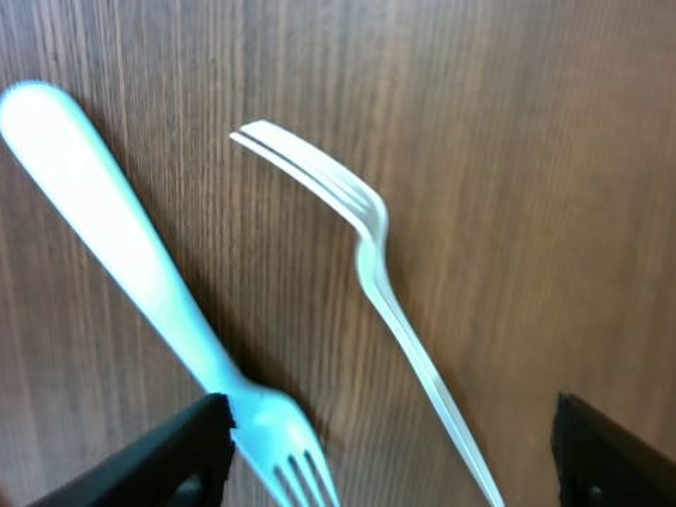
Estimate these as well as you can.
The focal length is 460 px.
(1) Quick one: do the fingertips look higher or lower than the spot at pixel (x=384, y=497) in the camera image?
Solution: In the camera image, the fingertips appear higher than the spot at pixel (x=384, y=497).
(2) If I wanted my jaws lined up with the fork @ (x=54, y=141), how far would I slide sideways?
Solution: 9.3 cm to the left to line up with the fork @ (x=54, y=141).
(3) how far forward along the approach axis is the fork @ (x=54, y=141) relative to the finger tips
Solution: Approx. 5.4 cm.
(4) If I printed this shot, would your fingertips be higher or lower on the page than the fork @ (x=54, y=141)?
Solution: In the shot, the fingertips appear lower than the fork @ (x=54, y=141).
